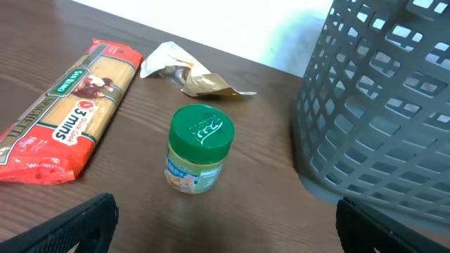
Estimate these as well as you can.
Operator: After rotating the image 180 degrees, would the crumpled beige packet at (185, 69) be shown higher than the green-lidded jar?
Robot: no
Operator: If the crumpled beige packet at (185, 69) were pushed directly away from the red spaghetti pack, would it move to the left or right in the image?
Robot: right
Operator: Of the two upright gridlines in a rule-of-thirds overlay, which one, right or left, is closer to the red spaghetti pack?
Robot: left
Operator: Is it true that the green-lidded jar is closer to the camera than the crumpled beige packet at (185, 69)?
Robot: yes
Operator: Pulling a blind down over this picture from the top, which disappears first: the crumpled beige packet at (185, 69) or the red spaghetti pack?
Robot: the crumpled beige packet
